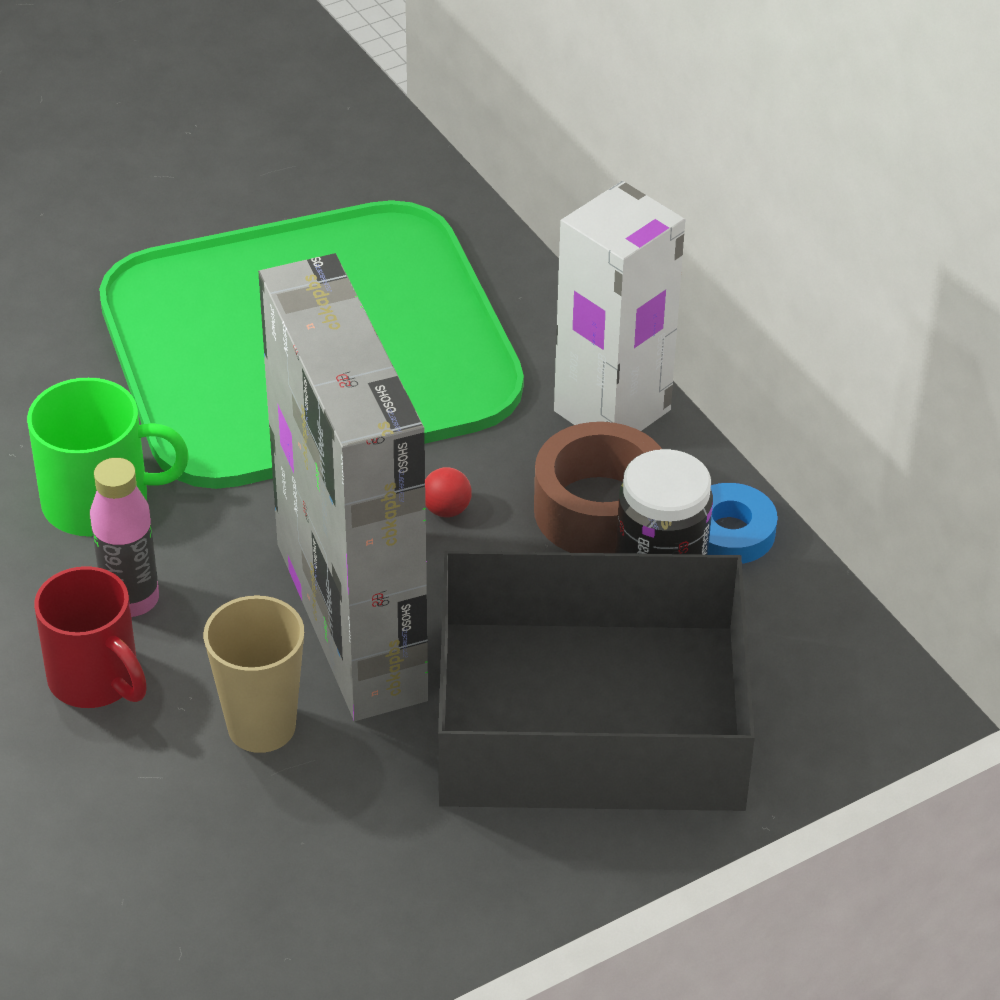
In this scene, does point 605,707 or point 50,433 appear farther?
point 50,433

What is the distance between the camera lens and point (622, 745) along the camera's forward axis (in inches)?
73.84

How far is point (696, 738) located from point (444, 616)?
211mm

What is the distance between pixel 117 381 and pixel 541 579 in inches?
17.72

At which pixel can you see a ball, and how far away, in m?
(447, 492), 2.103 m

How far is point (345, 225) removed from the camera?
7.814 ft

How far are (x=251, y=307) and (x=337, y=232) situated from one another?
0.123 meters

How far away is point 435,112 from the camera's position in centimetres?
304.7

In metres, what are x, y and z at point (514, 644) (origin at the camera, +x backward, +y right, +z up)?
(-2.033, 0.011, -0.110)

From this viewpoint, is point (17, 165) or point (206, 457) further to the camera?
point (17, 165)

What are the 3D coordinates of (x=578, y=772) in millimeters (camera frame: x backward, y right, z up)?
(-1898, 56, -194)

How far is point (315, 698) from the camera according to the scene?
199.7cm

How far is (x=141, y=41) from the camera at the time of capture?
2578 mm

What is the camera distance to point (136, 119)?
249.2 centimetres

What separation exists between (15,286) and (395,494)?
633mm

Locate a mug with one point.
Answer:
(88, 638)

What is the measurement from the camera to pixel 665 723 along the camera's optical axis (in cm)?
198.0

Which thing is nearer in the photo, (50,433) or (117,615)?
(117,615)

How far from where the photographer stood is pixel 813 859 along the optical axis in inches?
60.74
